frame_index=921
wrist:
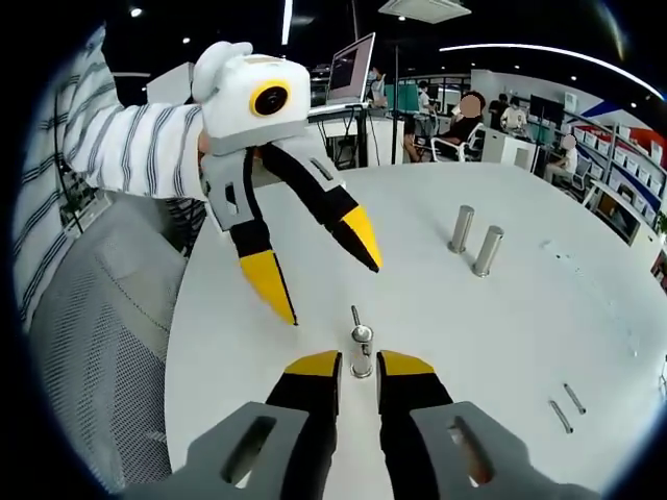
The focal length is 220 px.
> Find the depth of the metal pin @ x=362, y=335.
approx. 12.4 cm
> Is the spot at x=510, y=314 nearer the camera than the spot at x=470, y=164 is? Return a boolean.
true
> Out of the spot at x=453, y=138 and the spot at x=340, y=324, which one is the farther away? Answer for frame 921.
the spot at x=453, y=138
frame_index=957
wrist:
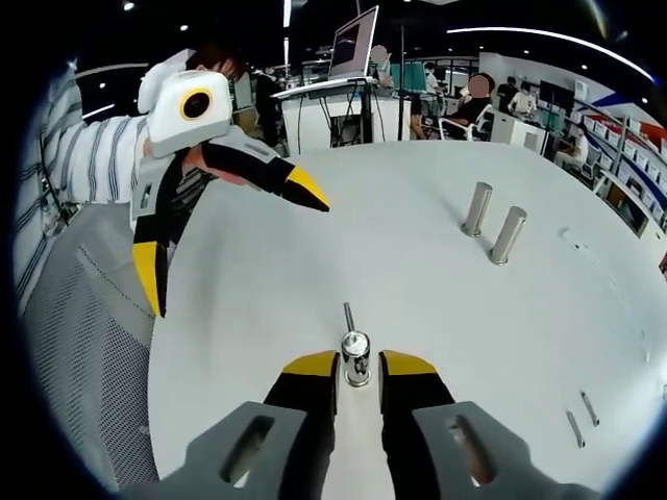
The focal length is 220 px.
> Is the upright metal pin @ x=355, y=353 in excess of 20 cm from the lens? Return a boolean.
false
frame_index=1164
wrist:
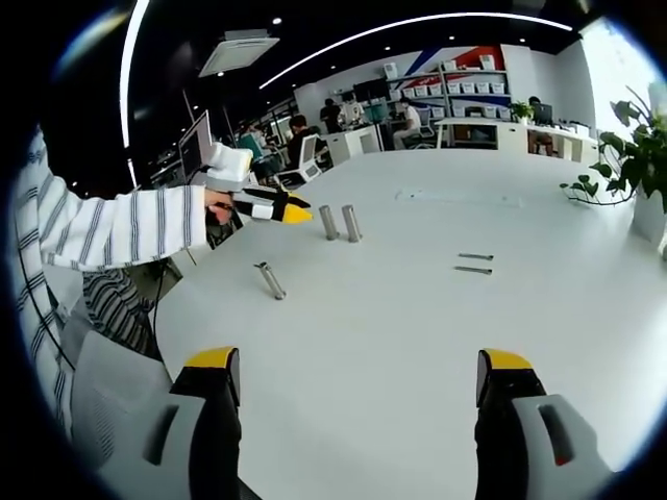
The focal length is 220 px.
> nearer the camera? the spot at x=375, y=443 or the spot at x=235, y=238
the spot at x=375, y=443
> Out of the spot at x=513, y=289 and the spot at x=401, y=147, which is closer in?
the spot at x=513, y=289
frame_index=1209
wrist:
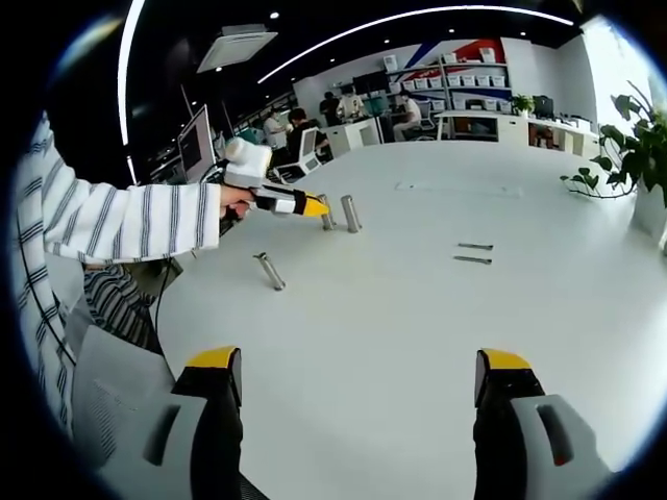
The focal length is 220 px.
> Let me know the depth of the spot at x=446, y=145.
approx. 76.3 cm
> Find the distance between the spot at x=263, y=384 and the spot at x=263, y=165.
approx. 29.4 cm
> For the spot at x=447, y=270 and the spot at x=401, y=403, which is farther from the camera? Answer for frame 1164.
the spot at x=447, y=270
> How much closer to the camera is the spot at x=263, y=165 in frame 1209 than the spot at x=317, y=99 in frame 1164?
462.3 cm
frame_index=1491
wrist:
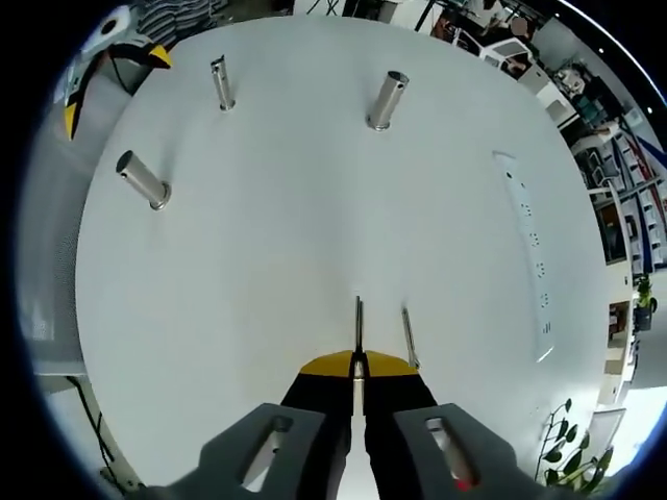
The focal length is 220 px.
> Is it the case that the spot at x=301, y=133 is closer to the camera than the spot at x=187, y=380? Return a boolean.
false
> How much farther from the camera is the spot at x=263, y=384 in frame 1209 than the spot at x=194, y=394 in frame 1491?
7.0 cm
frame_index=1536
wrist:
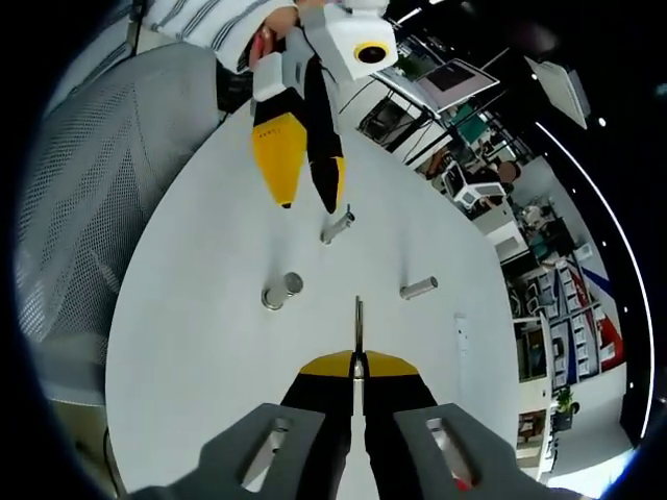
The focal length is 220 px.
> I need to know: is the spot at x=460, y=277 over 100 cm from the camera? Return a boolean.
false
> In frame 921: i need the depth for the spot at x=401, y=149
approx. 196.9 cm
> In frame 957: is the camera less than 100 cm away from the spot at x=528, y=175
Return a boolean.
true
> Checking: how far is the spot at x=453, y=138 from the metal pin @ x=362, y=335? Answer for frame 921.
approx. 237.2 cm
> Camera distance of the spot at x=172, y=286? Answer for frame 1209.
approx. 43.6 cm
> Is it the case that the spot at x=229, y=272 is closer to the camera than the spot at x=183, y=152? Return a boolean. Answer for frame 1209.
true
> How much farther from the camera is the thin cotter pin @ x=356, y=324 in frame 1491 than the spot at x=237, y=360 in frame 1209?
7.3 cm
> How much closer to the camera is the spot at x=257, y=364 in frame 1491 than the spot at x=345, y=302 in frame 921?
7.9 cm
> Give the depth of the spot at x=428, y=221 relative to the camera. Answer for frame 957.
approx. 26.1 cm
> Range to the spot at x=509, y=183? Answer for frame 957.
approx. 34.8 cm
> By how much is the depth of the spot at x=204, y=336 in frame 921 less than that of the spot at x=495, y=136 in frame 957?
221.7 cm
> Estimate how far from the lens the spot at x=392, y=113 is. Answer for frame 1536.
approx. 219.3 cm
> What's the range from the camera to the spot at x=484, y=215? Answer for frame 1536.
approx. 308.9 cm
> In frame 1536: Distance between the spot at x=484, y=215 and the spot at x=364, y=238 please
approx. 356.3 cm
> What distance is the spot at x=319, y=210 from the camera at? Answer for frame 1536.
approx. 33.3 cm
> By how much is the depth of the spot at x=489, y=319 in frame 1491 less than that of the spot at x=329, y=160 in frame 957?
23.7 cm
